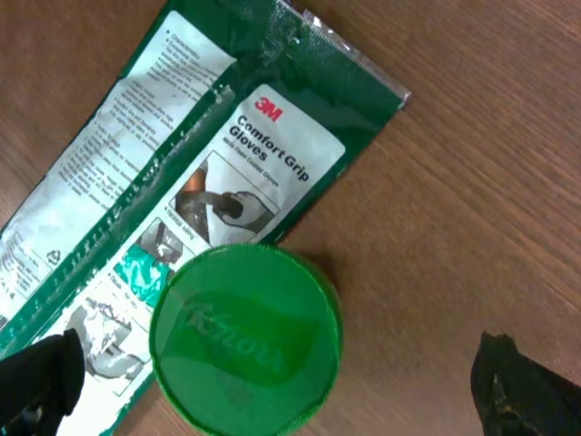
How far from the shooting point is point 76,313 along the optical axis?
20.9 cm

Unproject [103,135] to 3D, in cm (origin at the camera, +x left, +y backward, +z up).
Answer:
(10.9, -22.2, 4.8)

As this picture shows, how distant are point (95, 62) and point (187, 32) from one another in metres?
0.070

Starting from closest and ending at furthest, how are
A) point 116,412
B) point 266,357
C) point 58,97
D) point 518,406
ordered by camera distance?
point 518,406 < point 266,357 < point 116,412 < point 58,97

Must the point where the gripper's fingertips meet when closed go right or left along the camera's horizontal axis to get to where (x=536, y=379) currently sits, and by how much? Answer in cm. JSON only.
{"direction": "right", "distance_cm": 5.1}

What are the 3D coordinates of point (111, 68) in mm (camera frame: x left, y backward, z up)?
(114, -243, 96)

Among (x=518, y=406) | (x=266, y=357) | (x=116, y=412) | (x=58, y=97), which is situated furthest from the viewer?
(x=58, y=97)

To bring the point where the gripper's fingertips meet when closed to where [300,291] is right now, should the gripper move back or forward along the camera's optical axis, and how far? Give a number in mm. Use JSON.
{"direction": "forward", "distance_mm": 34}

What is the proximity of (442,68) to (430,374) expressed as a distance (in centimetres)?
16.1

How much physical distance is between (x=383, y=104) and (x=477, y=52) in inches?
2.28

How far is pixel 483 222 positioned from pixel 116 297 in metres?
0.197

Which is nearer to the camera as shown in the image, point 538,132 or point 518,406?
point 518,406

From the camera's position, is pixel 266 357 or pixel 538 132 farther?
pixel 538 132

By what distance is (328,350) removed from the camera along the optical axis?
0.411 ft

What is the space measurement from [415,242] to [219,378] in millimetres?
125

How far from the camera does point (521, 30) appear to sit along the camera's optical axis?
215 millimetres

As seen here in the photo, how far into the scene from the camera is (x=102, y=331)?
0.206m

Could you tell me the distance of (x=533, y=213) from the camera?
20.3 centimetres

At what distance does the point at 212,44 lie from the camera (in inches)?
8.78

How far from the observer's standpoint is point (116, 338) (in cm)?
20.5

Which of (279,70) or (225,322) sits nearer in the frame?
(225,322)

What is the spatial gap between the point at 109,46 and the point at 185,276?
0.190 meters

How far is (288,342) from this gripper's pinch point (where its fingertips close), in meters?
0.034

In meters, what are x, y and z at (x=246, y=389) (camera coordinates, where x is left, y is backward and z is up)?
(0.015, -0.127, -0.056)

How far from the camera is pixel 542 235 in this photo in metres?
0.201

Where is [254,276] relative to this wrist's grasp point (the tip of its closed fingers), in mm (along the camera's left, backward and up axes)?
(6, -36, 15)

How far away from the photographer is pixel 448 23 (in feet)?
0.723
